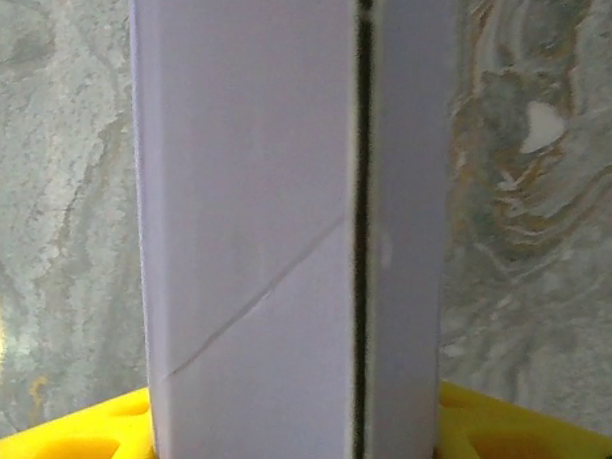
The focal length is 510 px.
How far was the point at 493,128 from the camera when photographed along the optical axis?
0.216 metres

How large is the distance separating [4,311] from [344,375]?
208 millimetres

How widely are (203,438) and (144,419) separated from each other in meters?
0.014

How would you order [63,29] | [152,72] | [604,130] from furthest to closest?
[604,130]
[63,29]
[152,72]

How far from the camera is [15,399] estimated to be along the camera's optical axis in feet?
0.740

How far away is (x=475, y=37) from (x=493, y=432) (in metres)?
0.178

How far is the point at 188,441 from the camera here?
0.219 ft

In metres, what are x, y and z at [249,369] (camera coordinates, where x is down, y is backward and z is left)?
(0.017, -0.063, 0.007)

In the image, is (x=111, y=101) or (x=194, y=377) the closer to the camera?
(x=194, y=377)

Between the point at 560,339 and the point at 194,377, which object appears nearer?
the point at 194,377

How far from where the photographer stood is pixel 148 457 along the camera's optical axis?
6.7 centimetres

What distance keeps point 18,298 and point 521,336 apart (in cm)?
22.3

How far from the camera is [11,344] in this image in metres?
0.221

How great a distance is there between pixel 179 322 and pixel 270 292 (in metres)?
0.013

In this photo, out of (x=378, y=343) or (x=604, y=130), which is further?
(x=604, y=130)

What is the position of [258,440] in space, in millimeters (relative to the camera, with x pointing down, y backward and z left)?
(27, -65, 6)

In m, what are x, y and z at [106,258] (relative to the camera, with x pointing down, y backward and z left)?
(0.012, -0.216, 0.085)

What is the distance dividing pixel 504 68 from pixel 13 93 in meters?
0.202

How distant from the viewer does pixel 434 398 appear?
0.072 metres

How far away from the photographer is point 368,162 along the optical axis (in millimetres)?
57

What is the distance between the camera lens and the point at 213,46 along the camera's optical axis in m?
0.057

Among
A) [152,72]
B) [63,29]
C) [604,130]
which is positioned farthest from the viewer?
[604,130]

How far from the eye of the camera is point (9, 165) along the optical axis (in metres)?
0.206
